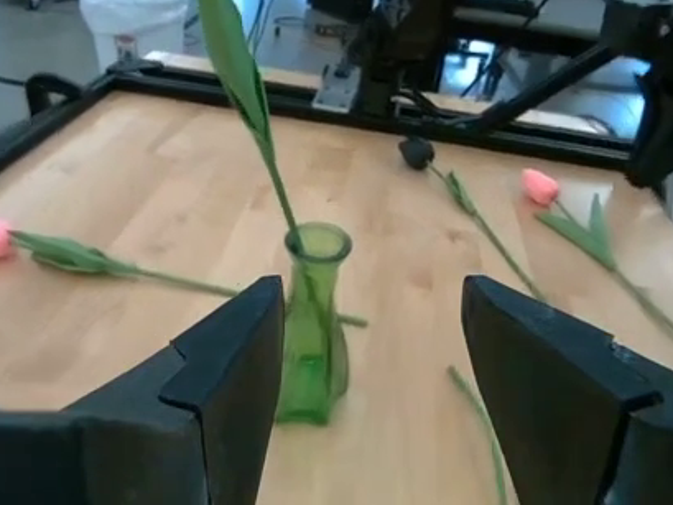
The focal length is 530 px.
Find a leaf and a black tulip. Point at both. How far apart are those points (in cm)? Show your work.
Leaf: at (563, 226), depth ≈ 57.0 cm
Black tulip: at (417, 150), depth ≈ 64.0 cm
Gap across the image ≈ 17.1 cm
Depth gap = 64.0 − 57.0 = 7.0 cm
Total distance = √(gap across the image² + depth gap²) = √(17.1² + 7.0²) = 18.5 cm
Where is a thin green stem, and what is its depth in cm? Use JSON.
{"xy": [461, 384], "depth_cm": 38.2}
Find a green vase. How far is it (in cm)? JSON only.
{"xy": [315, 369], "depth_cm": 33.4}
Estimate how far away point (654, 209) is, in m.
0.631
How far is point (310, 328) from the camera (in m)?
0.322
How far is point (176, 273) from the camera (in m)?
0.447
